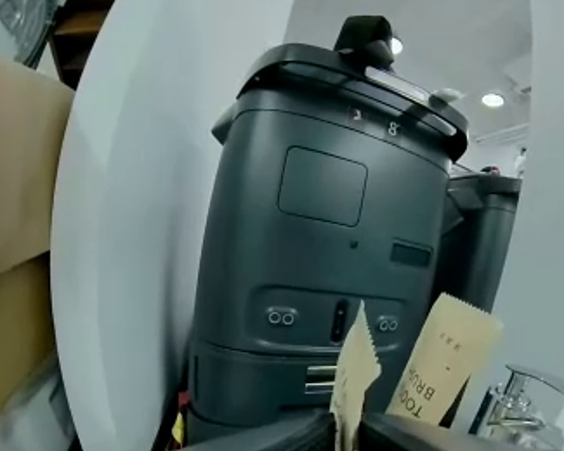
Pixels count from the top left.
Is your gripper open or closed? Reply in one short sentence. The gripper looks closed on a paper packet.
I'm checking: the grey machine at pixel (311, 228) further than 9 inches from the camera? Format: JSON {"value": true}
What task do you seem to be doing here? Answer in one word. Grasping
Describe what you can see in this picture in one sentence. A large dark grey machine with sensors on its front stands between white walls, with two paper packets near the dark gripper fingers in front of it and cardboard on the left.
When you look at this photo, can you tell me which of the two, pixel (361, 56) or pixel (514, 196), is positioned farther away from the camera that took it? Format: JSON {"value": "pixel (514, 196)"}
